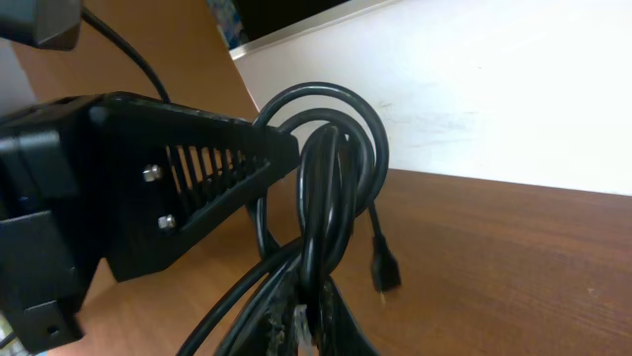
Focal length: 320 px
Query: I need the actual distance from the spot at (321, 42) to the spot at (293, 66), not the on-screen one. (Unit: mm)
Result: 137mm.
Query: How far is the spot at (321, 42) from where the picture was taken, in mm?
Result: 733mm.
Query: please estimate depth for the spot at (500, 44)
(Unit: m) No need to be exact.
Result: 0.48m.
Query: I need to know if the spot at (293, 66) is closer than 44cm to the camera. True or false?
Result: False.
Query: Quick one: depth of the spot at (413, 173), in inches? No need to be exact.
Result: 30in.
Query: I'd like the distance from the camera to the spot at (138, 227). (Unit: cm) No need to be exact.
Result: 12cm.
